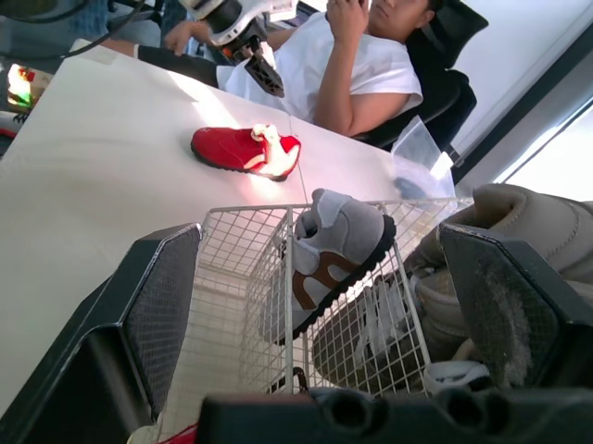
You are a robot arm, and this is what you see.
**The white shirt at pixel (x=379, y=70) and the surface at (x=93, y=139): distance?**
747 millimeters.

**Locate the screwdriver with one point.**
There isn't a screwdriver in this view.

